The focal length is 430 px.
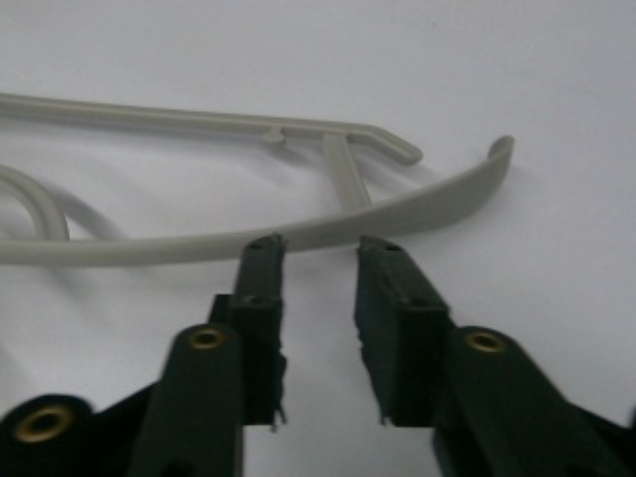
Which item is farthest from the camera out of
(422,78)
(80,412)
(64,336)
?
(422,78)

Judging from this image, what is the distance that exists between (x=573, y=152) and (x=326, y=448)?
0.160m

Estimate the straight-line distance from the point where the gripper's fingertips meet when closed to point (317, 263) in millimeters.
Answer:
52

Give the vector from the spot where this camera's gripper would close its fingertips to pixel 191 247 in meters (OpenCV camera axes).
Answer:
(-0.042, -0.003, 0.035)

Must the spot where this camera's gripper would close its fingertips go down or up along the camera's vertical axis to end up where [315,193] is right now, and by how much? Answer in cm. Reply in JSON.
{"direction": "up", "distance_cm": 2.5}

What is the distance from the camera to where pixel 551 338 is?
5.83 inches

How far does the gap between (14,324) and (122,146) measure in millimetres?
93

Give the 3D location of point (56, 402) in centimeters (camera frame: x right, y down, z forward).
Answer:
(-3.8, 2.4, 5.9)

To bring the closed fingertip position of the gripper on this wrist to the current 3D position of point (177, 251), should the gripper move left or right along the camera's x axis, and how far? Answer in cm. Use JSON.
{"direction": "left", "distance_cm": 4.7}

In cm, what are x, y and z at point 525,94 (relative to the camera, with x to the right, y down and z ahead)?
(9.9, -6.9, 21.6)

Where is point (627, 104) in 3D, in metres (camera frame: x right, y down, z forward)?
(0.141, -0.062, 0.212)

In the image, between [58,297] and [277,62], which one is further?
[277,62]

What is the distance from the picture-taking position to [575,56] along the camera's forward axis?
232 millimetres

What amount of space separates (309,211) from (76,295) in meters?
0.096

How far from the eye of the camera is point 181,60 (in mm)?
234

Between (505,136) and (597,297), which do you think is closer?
(597,297)

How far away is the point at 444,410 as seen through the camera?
0.240ft

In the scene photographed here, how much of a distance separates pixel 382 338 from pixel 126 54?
232 millimetres

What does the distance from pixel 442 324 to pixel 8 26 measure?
1.045 feet

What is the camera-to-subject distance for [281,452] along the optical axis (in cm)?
12.7

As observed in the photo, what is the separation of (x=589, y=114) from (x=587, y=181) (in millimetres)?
43

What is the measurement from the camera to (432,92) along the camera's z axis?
21.8 cm

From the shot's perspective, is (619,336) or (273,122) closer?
(619,336)

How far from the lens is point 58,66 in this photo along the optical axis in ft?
0.761

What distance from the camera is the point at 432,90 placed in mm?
220

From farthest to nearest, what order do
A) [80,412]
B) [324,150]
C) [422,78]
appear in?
1. [422,78]
2. [324,150]
3. [80,412]

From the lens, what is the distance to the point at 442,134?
0.664 feet
